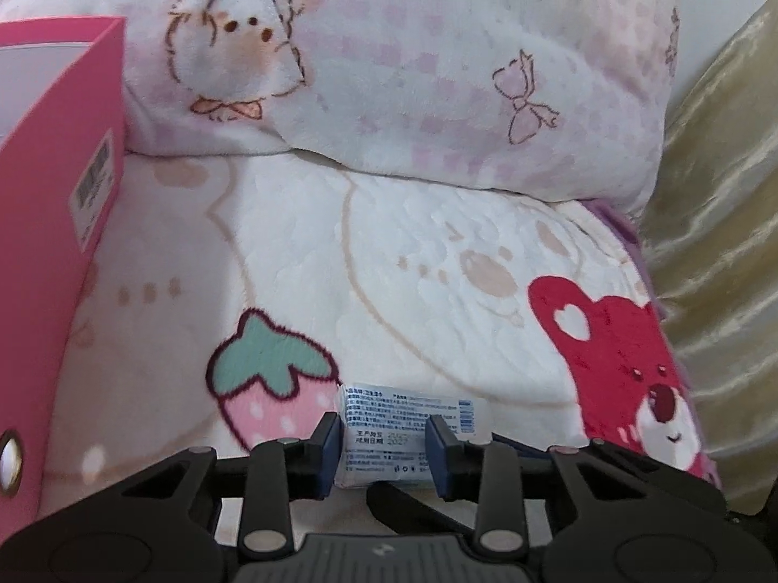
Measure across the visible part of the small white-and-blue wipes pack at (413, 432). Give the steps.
Physical size ~ 3.6 cm
Endpoints: (410, 481), (417, 393)
Size in pixels = sqrt((417 - 410)**2 + (481 - 393)**2) = 88 px
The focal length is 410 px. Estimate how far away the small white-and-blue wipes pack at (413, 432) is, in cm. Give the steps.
Depth = focal length * physical size / size in pixels = 410 * 3.6 / 88 = 16.8 cm
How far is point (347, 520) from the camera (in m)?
0.16
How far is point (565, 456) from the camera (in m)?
0.09
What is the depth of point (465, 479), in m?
0.10
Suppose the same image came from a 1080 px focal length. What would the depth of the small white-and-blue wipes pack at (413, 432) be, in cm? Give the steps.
Depth = focal length * physical size / size in pixels = 1080 * 3.6 / 88 = 44.2 cm
